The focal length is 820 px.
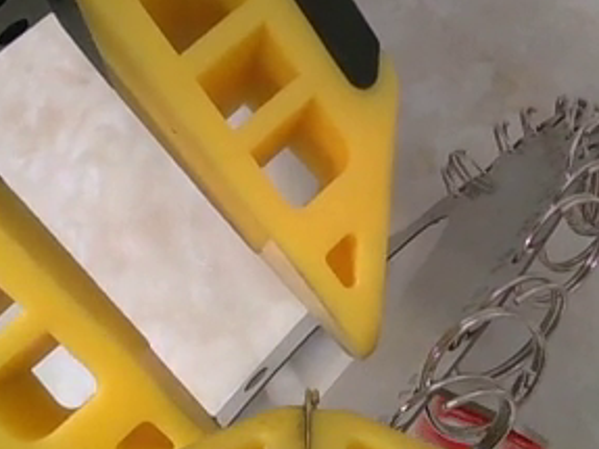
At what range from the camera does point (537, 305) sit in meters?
0.23

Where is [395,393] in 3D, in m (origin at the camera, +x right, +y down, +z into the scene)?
(0.026, 0.045, 0.228)

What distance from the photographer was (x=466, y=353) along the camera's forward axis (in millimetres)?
224

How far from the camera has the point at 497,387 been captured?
0.22 meters

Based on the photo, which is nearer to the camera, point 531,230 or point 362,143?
point 362,143

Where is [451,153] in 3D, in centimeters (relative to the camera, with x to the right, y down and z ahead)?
(4.7, -2.2, 25.3)

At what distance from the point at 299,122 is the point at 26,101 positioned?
0.725ft

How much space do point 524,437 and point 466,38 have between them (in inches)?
5.04

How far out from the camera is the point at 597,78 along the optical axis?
9.94 inches

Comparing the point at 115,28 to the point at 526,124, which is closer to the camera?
the point at 115,28

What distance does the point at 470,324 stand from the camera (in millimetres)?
223

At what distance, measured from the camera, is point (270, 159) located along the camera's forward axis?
11.0cm

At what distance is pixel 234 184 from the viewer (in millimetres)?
99

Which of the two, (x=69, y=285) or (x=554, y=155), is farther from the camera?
(x=554, y=155)

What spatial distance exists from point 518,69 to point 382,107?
6.70 inches

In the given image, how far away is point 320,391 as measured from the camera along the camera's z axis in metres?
0.23

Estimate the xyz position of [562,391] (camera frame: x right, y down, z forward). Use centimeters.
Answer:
(6.9, 4.3, 21.9)

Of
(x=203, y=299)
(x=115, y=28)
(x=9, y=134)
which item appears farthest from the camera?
(x=9, y=134)

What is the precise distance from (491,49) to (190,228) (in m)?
0.11

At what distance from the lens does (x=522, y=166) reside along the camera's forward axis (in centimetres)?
24.6

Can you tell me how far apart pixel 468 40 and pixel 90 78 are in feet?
0.45

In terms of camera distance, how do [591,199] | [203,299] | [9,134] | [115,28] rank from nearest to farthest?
[115,28], [591,199], [203,299], [9,134]

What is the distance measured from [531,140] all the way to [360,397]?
9.2 cm
